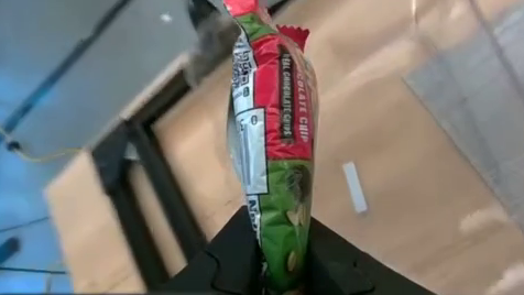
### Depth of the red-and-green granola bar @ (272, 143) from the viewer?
7.8 centimeters

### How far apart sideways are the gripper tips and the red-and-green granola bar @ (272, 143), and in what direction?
left: 0.4 centimeters

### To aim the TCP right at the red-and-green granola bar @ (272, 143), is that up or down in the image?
up

